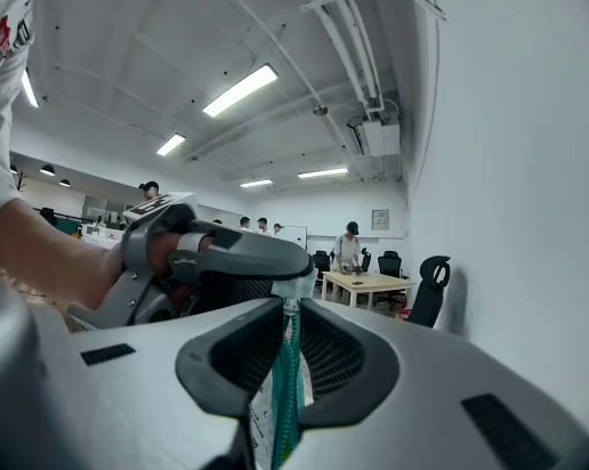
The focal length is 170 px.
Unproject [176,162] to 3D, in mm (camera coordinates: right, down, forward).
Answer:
(-3659, -2157, 4388)

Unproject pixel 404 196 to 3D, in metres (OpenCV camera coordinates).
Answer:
(2.954, -0.965, 4.084)

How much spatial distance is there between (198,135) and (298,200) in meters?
3.544

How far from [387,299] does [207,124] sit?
18.397 feet

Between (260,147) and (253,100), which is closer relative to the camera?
(253,100)

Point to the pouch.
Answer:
(269, 413)

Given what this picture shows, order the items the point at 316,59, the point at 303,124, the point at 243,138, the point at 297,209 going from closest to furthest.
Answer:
the point at 316,59
the point at 303,124
the point at 243,138
the point at 297,209

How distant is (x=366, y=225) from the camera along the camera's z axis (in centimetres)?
458.8

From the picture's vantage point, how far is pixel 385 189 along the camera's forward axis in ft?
14.241

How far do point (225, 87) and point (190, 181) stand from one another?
3554mm

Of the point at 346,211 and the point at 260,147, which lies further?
the point at 346,211

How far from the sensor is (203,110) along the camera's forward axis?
5.985ft

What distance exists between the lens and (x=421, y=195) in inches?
76.83

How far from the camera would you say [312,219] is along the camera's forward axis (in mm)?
5330

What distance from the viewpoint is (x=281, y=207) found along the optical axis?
5.877 m

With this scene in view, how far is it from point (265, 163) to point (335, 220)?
2695 mm

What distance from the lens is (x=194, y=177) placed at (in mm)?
4990

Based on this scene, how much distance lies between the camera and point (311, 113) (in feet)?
8.351
